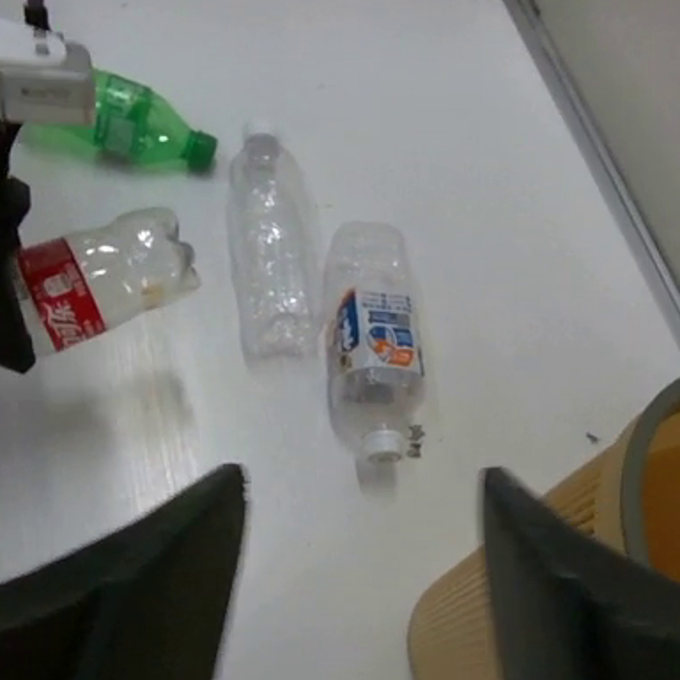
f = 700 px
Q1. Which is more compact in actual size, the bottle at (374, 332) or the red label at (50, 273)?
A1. The red label.

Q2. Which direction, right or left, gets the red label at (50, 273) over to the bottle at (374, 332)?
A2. Right.

